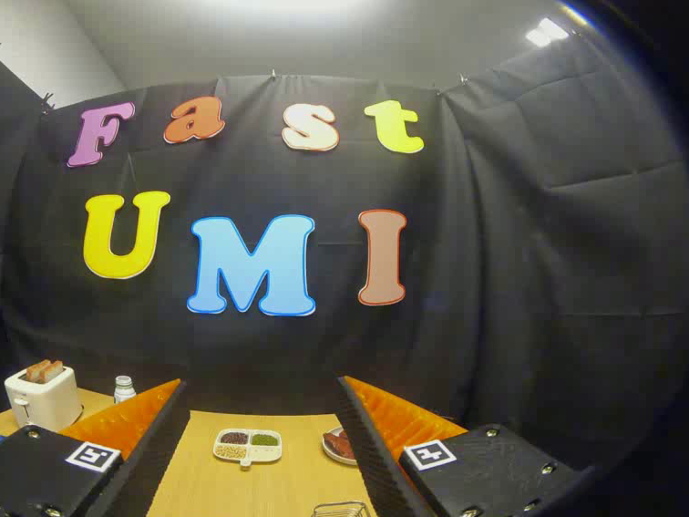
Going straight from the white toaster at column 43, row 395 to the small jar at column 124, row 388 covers 19.0 centimetres.
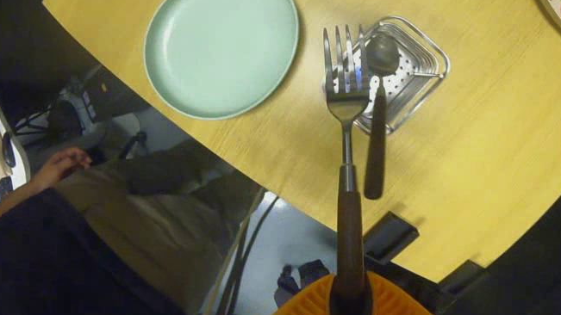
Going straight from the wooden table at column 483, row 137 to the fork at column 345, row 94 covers 23.1 centimetres.
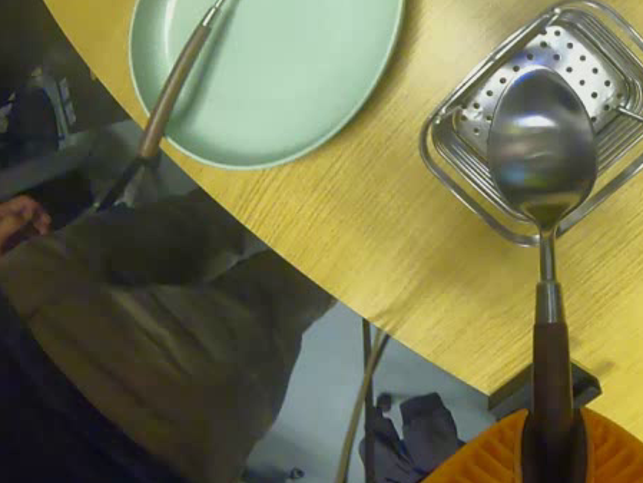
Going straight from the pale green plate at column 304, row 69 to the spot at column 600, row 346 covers 29.5 centimetres.
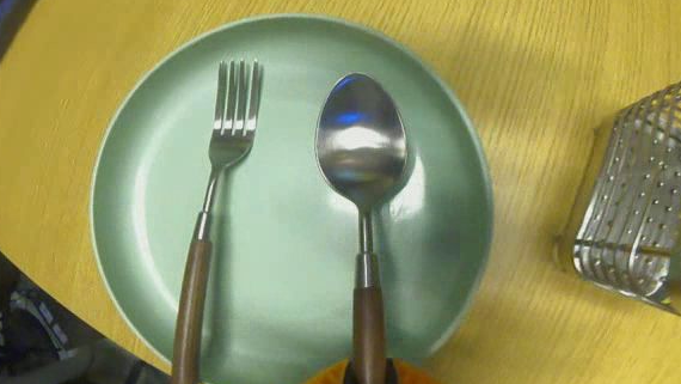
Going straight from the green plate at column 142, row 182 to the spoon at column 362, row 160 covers 12.9 centimetres.
